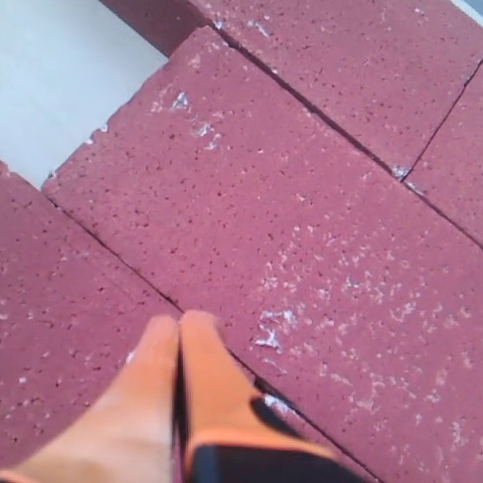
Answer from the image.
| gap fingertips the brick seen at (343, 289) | 12.5 cm |
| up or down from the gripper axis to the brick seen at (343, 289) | down |
